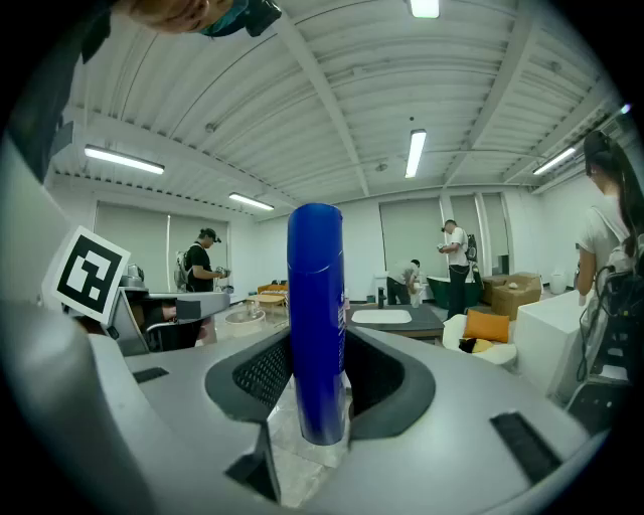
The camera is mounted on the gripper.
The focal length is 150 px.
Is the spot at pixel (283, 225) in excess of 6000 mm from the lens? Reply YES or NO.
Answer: NO
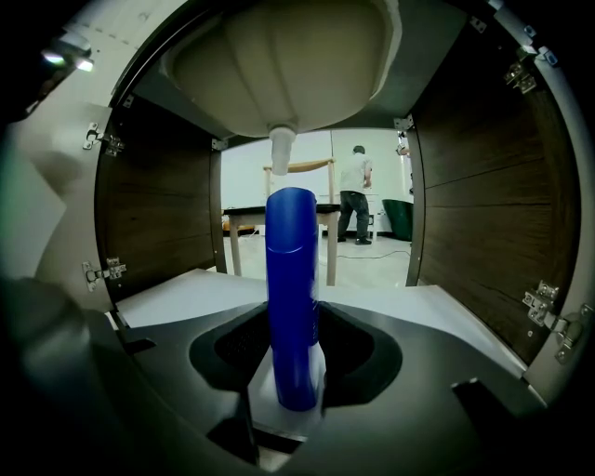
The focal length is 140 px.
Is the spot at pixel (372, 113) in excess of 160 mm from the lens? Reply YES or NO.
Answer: YES
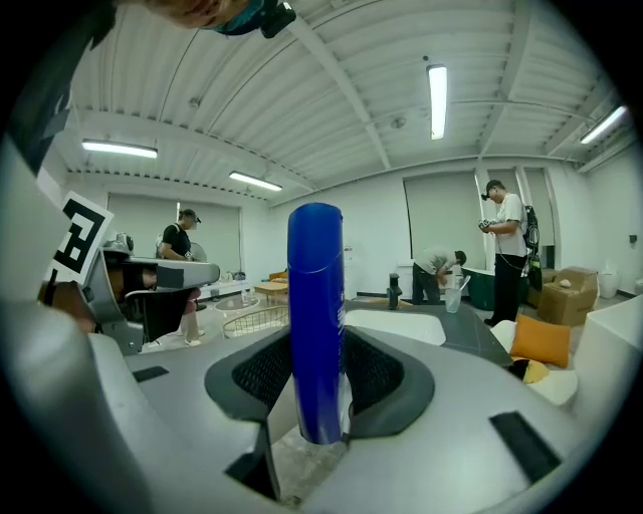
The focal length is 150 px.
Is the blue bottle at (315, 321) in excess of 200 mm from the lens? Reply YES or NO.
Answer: NO
